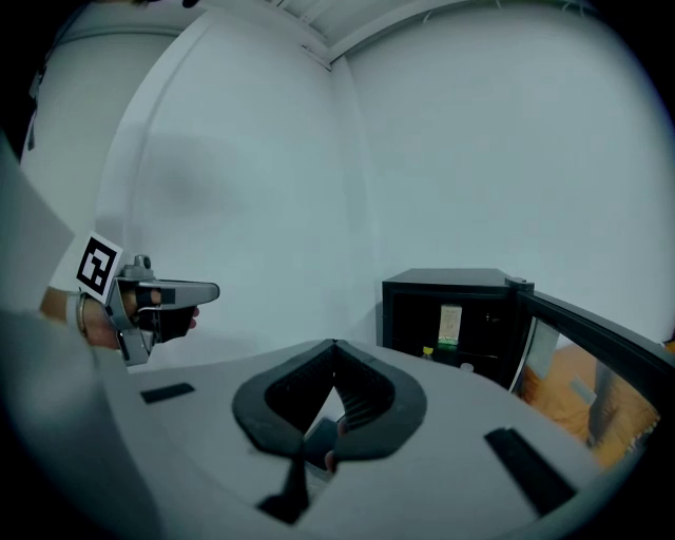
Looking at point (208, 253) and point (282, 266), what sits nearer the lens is point (208, 253).
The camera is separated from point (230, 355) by 17 inches.
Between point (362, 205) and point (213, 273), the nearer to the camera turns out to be point (213, 273).
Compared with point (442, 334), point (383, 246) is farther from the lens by 17 inches.
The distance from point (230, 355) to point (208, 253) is 13 inches.
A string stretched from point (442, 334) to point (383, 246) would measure 20 inches.
